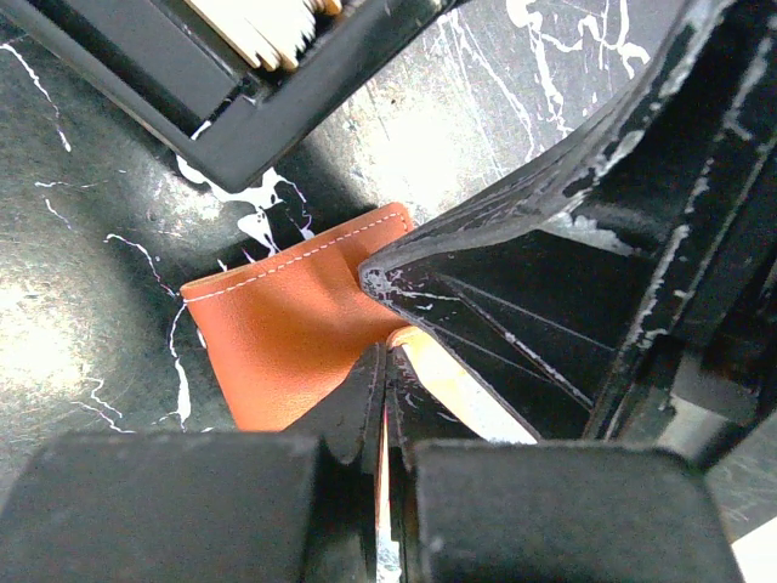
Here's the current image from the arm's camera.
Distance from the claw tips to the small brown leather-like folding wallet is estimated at 32 millimeters.
